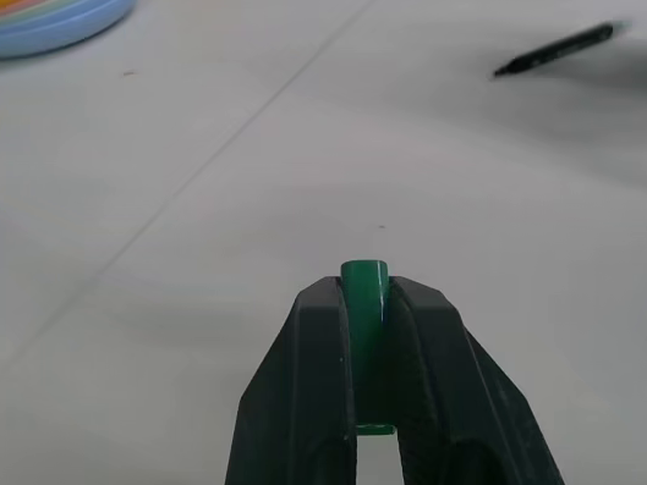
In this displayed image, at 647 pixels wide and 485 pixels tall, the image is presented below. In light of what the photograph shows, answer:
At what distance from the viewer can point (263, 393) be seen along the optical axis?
0.065 m

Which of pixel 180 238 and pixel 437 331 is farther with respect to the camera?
pixel 180 238

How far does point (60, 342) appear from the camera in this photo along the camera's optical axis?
0.201 m

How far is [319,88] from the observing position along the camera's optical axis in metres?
0.320

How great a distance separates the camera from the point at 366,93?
0.310 m

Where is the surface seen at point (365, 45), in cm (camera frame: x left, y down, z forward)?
(-3.0, -14.3, 35.4)

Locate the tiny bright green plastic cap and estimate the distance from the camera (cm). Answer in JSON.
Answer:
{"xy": [363, 293], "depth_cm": 8.7}

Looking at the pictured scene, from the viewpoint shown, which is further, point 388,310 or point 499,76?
point 499,76

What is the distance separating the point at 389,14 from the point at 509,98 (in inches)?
5.85

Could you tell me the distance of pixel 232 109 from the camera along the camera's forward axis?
312 millimetres

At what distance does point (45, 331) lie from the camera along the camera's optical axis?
205 mm

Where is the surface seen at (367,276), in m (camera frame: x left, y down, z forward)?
(-0.008, 0.006, 0.089)

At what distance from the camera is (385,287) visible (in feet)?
0.290

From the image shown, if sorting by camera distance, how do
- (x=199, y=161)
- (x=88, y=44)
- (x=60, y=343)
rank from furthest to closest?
(x=88, y=44), (x=199, y=161), (x=60, y=343)

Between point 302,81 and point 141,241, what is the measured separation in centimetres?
16.0

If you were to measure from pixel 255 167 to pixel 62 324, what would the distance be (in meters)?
0.124

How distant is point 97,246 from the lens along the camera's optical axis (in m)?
0.238
